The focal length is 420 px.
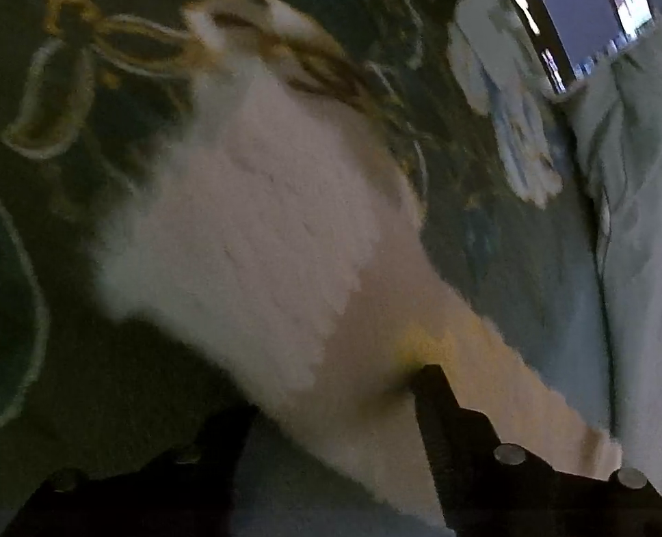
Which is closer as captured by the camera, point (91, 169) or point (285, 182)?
point (91, 169)

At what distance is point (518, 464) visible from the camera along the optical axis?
7.4 centimetres

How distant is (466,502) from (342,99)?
13.2 cm

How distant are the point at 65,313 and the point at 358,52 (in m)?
0.14

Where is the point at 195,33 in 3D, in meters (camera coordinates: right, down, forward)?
(-0.041, -0.071, 0.108)

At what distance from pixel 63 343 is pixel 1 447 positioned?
1.28 inches

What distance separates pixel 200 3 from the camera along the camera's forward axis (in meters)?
0.11

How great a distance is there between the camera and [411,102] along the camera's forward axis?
169 mm

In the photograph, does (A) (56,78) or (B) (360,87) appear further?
(B) (360,87)

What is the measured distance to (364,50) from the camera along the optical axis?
0.15m

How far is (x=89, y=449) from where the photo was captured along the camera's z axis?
0.09 metres

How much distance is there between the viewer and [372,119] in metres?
0.15

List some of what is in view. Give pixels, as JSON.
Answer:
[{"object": "pale cloth", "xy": [260, 221]}, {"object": "phone", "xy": [596, 9]}]

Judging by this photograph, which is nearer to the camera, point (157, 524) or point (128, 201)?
point (157, 524)

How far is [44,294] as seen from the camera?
0.272 feet

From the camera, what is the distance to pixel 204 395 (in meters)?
0.11

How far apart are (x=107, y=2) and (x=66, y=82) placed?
2.8 cm

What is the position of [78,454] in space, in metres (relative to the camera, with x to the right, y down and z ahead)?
(-0.063, 0.047, 0.084)
